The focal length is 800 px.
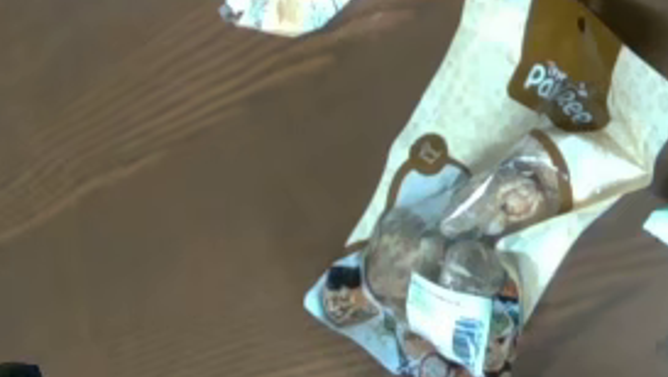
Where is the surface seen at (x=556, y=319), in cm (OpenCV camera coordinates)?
(11.6, 6.8, 40.7)

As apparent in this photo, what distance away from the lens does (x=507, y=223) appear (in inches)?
15.31

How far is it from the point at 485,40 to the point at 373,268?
138mm

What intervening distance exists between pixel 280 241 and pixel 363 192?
0.071 m

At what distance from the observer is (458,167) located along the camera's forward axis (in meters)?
0.424

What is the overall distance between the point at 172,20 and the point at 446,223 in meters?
0.268

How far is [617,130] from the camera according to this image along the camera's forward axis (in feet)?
1.124

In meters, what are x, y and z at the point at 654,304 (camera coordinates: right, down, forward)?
(0.156, 0.057, 0.376)

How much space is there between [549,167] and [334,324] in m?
0.163

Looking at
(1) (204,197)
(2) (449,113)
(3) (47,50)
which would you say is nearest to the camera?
(2) (449,113)

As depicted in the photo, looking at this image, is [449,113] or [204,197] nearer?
[449,113]

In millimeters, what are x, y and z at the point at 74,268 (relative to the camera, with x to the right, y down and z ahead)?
(-194, 59, 636)

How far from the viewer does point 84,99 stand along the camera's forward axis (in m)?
0.621

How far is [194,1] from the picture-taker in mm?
548

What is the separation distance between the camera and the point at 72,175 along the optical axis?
24.96 inches

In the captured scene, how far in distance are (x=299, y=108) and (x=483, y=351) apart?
0.648 feet

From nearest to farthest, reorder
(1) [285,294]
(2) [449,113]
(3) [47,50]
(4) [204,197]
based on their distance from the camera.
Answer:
(2) [449,113] → (1) [285,294] → (4) [204,197] → (3) [47,50]

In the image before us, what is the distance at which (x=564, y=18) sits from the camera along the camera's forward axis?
36.9cm

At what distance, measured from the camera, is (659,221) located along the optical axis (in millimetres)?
340

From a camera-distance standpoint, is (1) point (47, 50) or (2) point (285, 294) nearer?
(2) point (285, 294)

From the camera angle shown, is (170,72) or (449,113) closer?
(449,113)

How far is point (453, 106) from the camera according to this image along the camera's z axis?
43.0 cm

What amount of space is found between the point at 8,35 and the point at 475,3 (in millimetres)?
429
